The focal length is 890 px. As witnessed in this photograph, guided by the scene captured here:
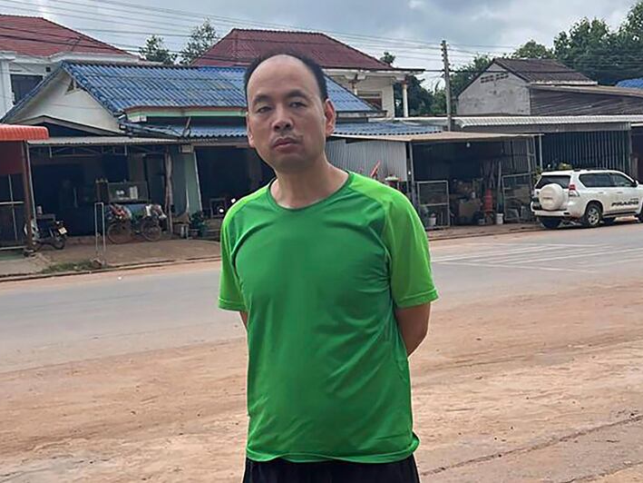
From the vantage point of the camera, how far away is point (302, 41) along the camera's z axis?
145ft

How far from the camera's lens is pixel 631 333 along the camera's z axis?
8899 millimetres

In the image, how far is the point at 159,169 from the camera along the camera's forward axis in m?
26.6

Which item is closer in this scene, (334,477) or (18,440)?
(334,477)

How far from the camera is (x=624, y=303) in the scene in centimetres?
1086

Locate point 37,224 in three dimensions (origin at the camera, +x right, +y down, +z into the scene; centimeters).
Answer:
(-736, -44, 2308)

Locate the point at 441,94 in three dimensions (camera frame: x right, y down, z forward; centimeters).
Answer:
(754, -923, 5614)

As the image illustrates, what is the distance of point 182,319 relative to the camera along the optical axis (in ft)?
36.0

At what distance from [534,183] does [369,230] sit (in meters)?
26.7

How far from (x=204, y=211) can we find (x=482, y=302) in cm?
1738

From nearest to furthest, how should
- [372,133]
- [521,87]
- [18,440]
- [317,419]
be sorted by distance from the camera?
[317,419]
[18,440]
[372,133]
[521,87]

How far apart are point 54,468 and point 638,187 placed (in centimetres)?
2356

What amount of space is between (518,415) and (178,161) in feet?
68.3

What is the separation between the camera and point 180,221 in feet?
80.7

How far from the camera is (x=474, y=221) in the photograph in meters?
28.2

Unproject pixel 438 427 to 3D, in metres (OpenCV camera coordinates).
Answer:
(0.75, 1.19, 5.74)

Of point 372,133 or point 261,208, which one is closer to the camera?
point 261,208

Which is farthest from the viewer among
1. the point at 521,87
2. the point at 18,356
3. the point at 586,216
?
the point at 521,87

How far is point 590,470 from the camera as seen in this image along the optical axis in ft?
15.8

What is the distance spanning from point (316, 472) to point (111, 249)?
1995 centimetres

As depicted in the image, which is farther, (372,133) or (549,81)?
(549,81)

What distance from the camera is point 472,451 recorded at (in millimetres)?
5209

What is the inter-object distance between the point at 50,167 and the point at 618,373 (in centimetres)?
2144
